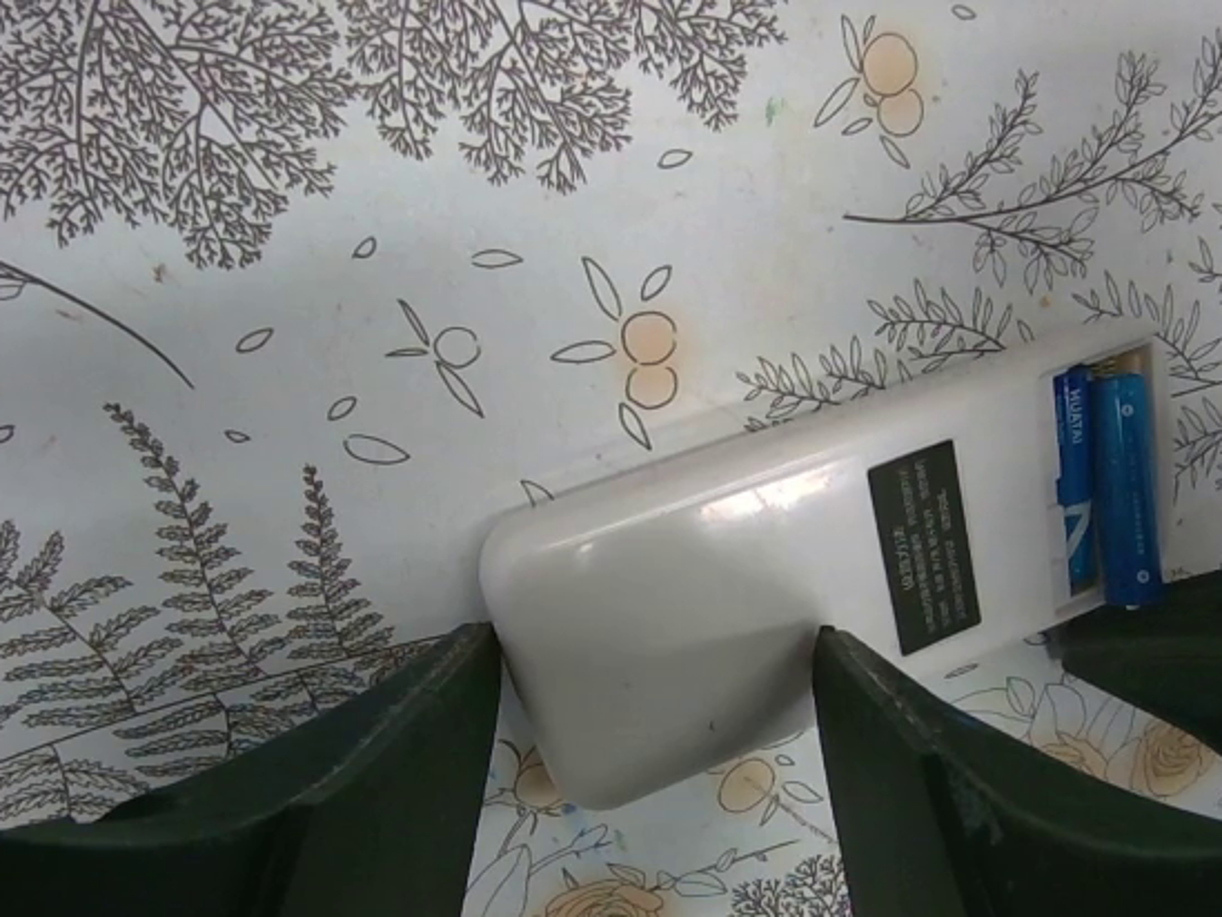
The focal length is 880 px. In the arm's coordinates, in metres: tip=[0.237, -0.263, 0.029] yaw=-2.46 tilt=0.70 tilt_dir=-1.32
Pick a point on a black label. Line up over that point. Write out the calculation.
Black label: at (915, 490)
Where the gripper would land: (655, 647)
Offset right in the image ≈ 0.043 m
Offset up in the image ≈ 0.027 m
Image right, in the arm's axes = (cos(yaw), sin(yaw)) = (cos(-2.46), sin(-2.46)) = (-0.777, -0.630)
Image up, in the arm's axes = (-sin(yaw), cos(yaw)) = (0.630, -0.777)
Move = offset right × image right + offset up × image up = 0.043 × (-0.777, -0.630) + 0.027 × (0.630, -0.777) = (-0.016, -0.048) m
Goal = tip + move = (0.237, -0.263) + (-0.016, -0.048) = (0.221, -0.311) m
Length of the move = √((-0.016)² + (-0.048)²) = 0.051 m
Already lined up (within 0.02 m)? 0.051 ≥ 0.02, so no
